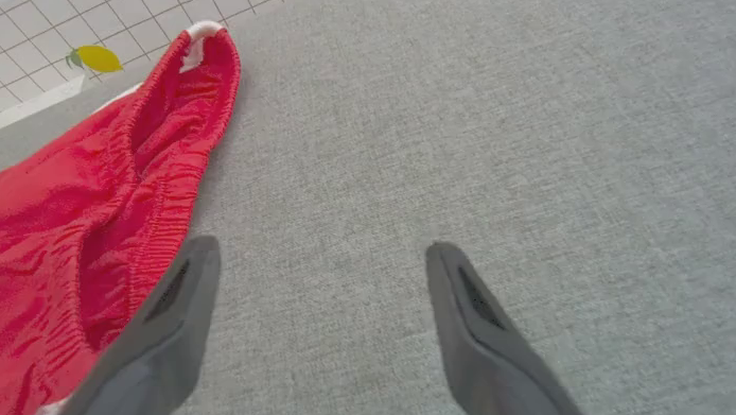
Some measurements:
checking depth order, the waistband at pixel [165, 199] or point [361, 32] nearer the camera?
The waistband at pixel [165, 199].
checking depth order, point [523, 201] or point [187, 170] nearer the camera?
Point [523, 201].
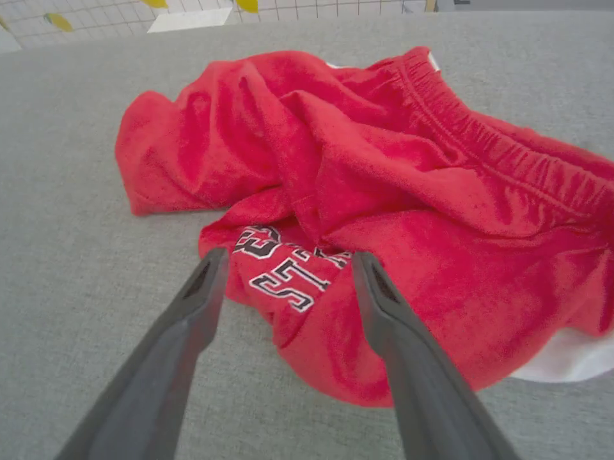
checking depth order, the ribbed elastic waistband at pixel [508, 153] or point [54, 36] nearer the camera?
The ribbed elastic waistband at pixel [508, 153].
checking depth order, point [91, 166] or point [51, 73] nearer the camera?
Point [91, 166].
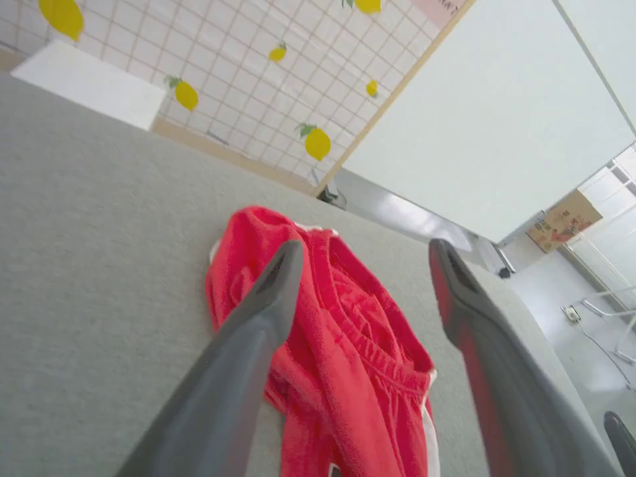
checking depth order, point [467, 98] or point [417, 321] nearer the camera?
Point [417, 321].
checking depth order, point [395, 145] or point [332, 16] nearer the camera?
Point [332, 16].
